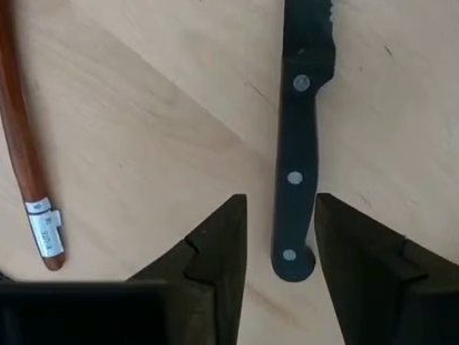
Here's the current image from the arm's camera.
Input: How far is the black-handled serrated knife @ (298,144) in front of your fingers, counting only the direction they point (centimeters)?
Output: 4.7 cm
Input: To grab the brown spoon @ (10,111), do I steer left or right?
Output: left
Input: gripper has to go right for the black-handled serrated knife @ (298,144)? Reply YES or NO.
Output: YES
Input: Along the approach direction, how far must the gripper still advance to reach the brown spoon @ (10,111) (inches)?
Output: 2.6 in
